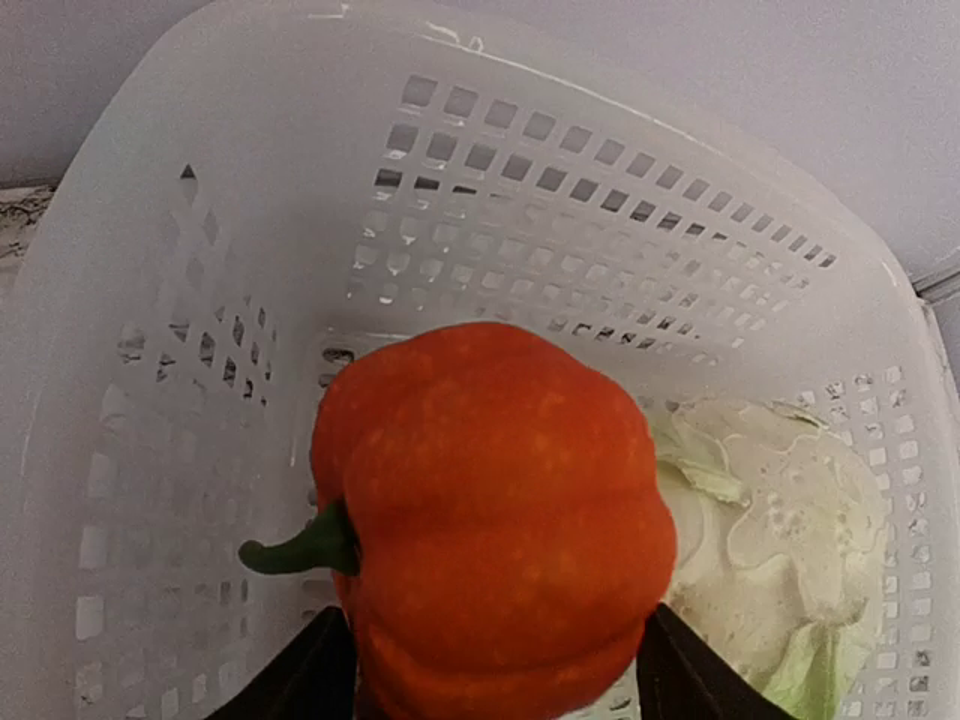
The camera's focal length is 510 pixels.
Looking at this wrist-camera photo, should the end effector go up or down to be pointed right at the basket at 318,180?
=> up
Tell me how much farther the gripper must advance to line up with the cabbage at 774,503. Answer in m. Leave out the unit.
=> 0.036
Follow the gripper's pointing line: does it get within 0.037 m of the cabbage at 774,503?
=> no
From the tips of the fingers, how far forward along the approach axis is the basket at 318,180 (m)? Leave out the unit.
=> 0.065
The gripper must shift which way to line up with the basket at 318,180, left or right?
=> left
